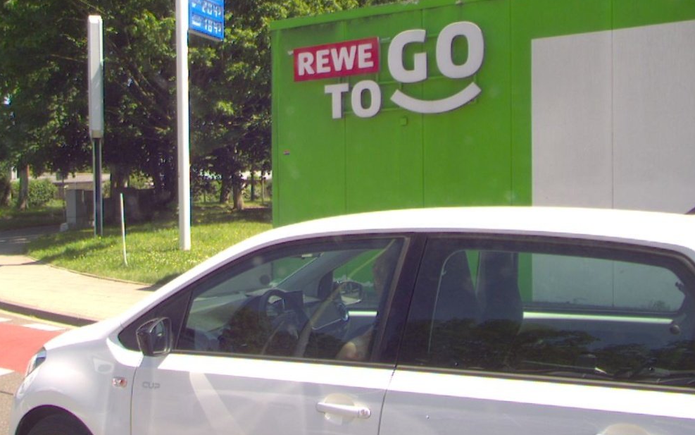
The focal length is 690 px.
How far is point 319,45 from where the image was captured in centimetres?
988

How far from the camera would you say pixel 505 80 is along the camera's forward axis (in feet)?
29.2

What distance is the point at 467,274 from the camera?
2.51 meters

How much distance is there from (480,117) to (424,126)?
728 millimetres

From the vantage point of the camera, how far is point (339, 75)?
31.7 feet

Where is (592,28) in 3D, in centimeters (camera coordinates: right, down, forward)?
(280, -212, 853)

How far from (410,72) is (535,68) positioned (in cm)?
152

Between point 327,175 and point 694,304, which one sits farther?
point 327,175

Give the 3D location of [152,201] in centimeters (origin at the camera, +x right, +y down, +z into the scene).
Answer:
(-835, -65, 2880)

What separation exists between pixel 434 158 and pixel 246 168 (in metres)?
21.7

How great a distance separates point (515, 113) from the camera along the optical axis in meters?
8.89

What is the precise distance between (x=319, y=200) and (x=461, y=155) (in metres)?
2.10

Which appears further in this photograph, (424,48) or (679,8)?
(424,48)

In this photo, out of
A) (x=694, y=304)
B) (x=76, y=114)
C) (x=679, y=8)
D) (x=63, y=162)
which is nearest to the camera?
(x=694, y=304)

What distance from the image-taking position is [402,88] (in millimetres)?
9413

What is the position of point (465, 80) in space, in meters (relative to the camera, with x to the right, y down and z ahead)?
(1.47, -1.68, 9.08)

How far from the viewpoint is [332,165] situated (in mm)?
9899

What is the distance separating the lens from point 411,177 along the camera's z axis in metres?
9.44

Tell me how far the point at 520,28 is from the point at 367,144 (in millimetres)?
2352

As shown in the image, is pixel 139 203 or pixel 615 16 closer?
pixel 615 16

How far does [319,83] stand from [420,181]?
1984 millimetres

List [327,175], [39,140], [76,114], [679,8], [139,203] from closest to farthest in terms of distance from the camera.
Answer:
[679,8], [327,175], [39,140], [76,114], [139,203]

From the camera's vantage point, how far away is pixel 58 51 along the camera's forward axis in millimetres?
22469
